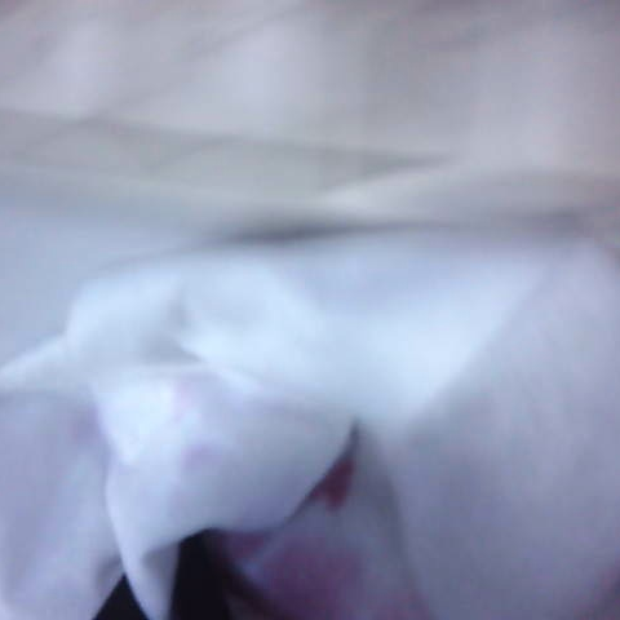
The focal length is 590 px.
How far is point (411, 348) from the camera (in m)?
0.12
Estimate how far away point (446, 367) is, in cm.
11.3
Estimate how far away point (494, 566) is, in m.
0.11
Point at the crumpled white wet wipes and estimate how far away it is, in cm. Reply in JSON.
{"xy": [235, 389], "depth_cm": 11.3}
